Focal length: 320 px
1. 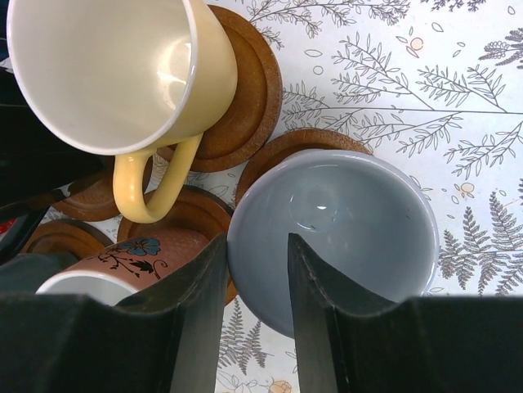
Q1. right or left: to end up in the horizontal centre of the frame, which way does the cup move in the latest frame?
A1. right

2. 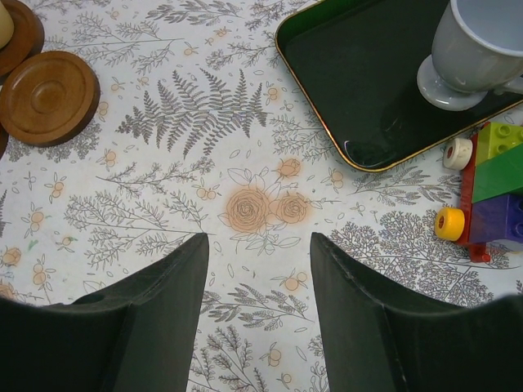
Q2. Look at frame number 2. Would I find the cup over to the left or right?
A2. right

